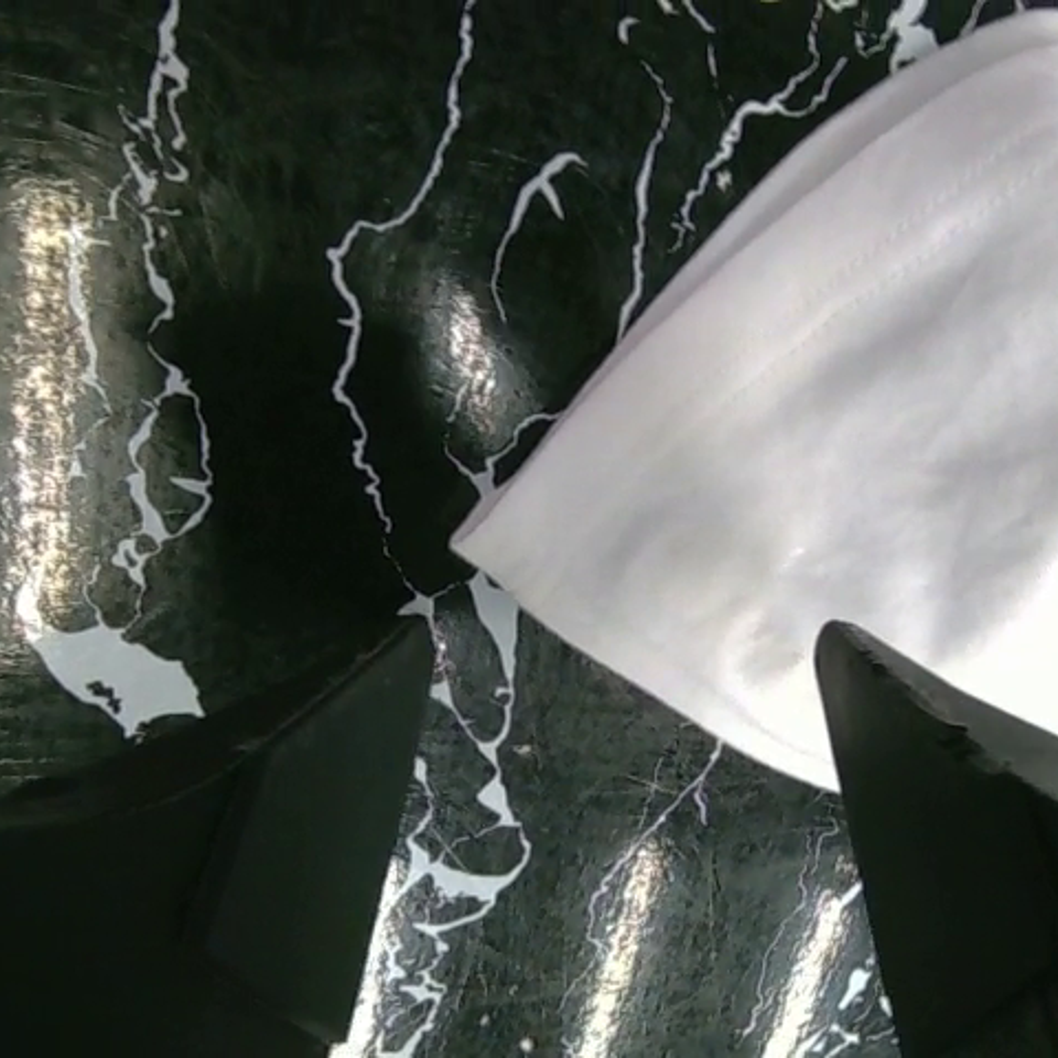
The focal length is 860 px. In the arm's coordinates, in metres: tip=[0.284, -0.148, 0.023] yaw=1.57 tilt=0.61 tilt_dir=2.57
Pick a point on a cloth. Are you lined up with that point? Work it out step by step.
Cloth: pixel (977, 397)
Going straight down, the gripper lands at: (598, 619)
Gap right in the picture ≈ 0.071 m
Gap up in the picture ≈ 0.039 m
Picture right, in the arm's axes = (cos(yaw), sin(yaw)) = (cos(1.57), sin(1.57)) = (0.001, 1.000)
Picture up, in the arm's axes = (-sin(yaw), cos(yaw)) = (-1.000, 0.001)
Move = gap right × picture right + gap up × picture up = 0.071 × (0.001, 1.000) + 0.039 × (-1.000, 0.001) = (-0.039, 0.071) m
New position = tip + move = (0.284, -0.148) + (-0.039, 0.071) = (0.245, -0.077) m
Distance to move = √((-0.039)² + 0.071²) = 0.081 m
Lined up (within 0.02 m)? 0.081 ≥ 0.02, so no
